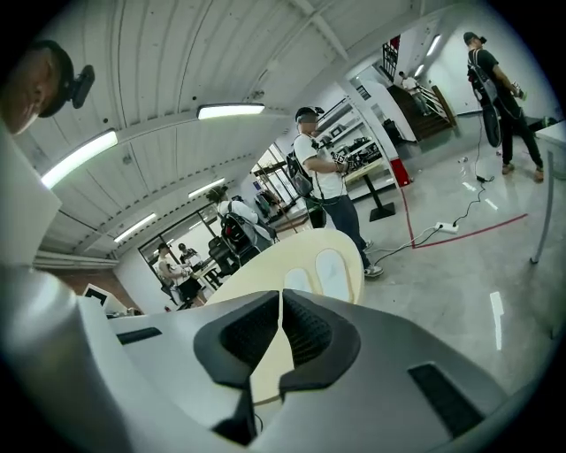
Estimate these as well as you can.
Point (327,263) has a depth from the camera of 1.5 feet.
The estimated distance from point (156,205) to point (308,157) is 13.8 feet.
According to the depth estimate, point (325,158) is 3.6 feet from the camera.
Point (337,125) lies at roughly 7.7 feet from the camera.
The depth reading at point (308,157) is 3.4 feet.
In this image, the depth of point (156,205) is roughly 9.7 feet.
